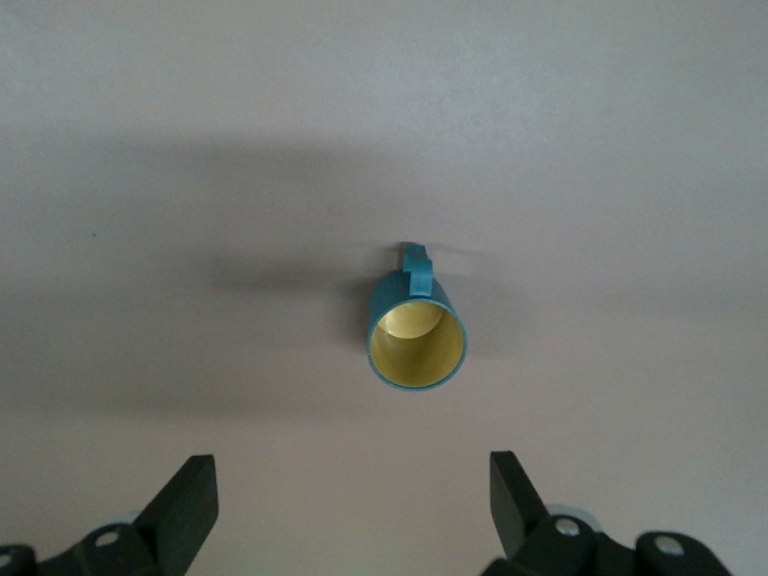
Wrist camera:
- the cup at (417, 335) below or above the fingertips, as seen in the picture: above
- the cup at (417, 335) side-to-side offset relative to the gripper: 4.4 centimetres right
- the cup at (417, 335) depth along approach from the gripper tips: 30.1 centimetres
